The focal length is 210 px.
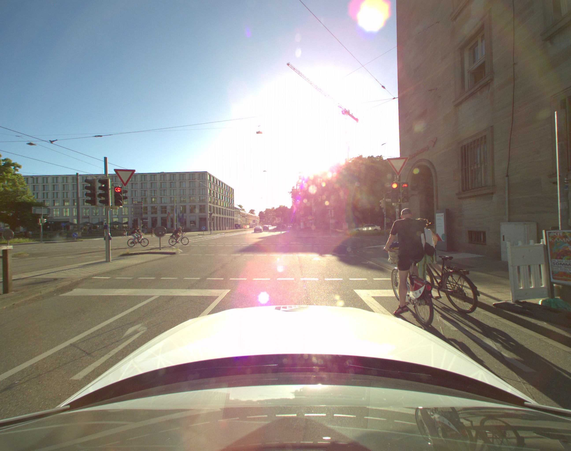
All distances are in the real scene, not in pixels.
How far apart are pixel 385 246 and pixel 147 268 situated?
8.17m

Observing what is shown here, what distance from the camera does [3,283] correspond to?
5.78 m

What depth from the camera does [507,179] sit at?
729 cm

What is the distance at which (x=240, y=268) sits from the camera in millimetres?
7871

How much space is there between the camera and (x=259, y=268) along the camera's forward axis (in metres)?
7.81

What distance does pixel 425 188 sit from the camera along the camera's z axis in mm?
13707

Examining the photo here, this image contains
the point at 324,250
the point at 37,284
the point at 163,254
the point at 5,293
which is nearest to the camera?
the point at 5,293

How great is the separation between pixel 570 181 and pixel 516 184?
1.38 meters

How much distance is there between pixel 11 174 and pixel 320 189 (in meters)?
60.4

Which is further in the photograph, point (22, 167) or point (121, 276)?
point (22, 167)

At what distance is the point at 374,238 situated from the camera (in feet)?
68.2

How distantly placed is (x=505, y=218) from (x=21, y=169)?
71.4m

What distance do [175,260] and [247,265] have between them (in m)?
3.68

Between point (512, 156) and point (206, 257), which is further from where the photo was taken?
point (206, 257)

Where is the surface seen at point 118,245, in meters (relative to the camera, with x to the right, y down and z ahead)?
(-15.18, 1.88, 19.00)

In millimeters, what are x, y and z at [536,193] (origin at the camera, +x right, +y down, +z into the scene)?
(7494, -912, 6471)

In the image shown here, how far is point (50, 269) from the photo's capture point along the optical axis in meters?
7.84

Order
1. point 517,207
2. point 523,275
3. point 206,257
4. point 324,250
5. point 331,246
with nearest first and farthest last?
point 523,275, point 517,207, point 206,257, point 324,250, point 331,246

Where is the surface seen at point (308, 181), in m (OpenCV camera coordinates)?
(4.44, -9.62, 49.12)

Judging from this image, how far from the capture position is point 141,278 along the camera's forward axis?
6406 millimetres

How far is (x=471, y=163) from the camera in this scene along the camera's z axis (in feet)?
29.3

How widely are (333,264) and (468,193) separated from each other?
6323 millimetres

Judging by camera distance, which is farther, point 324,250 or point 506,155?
point 324,250
